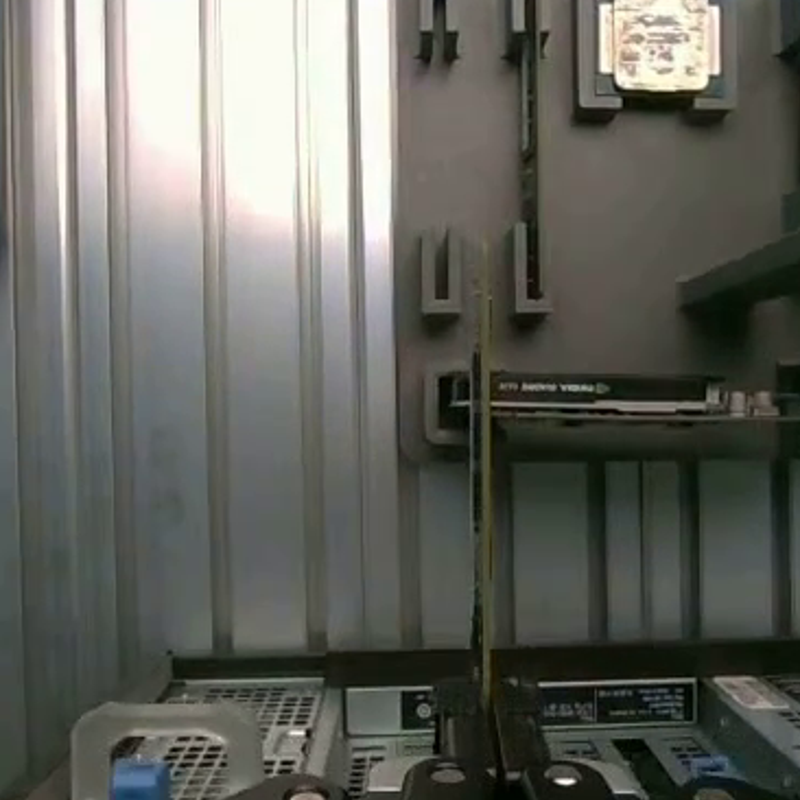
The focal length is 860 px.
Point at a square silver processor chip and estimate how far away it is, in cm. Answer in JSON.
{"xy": [665, 38], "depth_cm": 34.5}
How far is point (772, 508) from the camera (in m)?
0.367
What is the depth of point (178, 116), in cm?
36.1
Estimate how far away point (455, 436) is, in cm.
32.0
